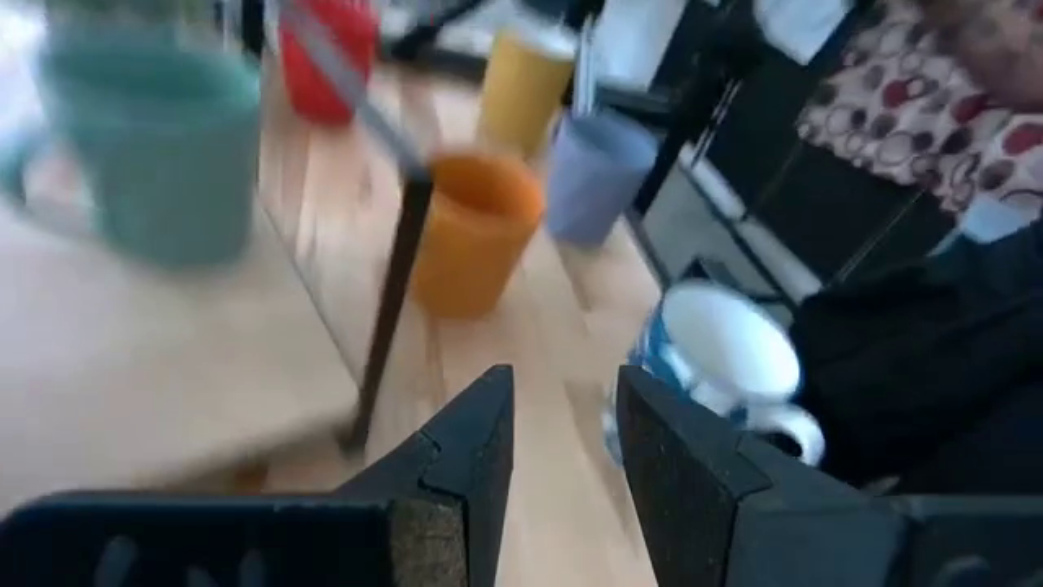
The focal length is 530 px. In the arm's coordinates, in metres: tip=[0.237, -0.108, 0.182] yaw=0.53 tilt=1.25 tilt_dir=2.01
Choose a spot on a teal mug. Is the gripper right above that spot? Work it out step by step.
Teal mug: pixel (155, 149)
Going straight down, the gripper lands: below the image
Error right in the image ≈ -0.162 m
Error up in the image ≈ 0.143 m
Image right, in the arm's axes = (cos(yaw), sin(yaw)) = (cos(0.53), sin(0.53)) = (0.863, 0.506)
Image up, in the arm's axes = (-sin(yaw), cos(yaw)) = (-0.506, 0.863)
Move = error right × image right + error up × image up = -0.162 × (0.863, 0.506) + 0.143 × (-0.506, 0.863) = (-0.212, 0.041) m
Goal = tip + move = (0.237, -0.108) + (-0.212, 0.041) = (0.025, -0.067) m
Length of the move = √((-0.212)² + 0.041²) = 0.216 m
Lined up (within 0.02 m)? 0.216 ≥ 0.02, so no
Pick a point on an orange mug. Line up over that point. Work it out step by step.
Orange mug: pixel (475, 230)
Going straight down, the gripper lands: below the image
Error right in the image ≈ -0.015 m
Error up in the image ≈ 0.201 m
Image right, in the arm's axes = (cos(yaw), sin(yaw)) = (cos(0.53), sin(0.53)) = (0.863, 0.506)
Image up, in the arm's axes = (-sin(yaw), cos(yaw)) = (-0.506, 0.863)
Move = error right × image right + error up × image up = -0.015 × (0.863, 0.506) + 0.201 × (-0.506, 0.863) = (-0.115, 0.166) m
Goal = tip + move = (0.237, -0.108) + (-0.115, 0.166) = (0.122, 0.058) m
Length of the move = √((-0.115)² + 0.166²) = 0.202 m
Lined up to begin with (within 0.02 m)? 0.202 ≥ 0.02, so no
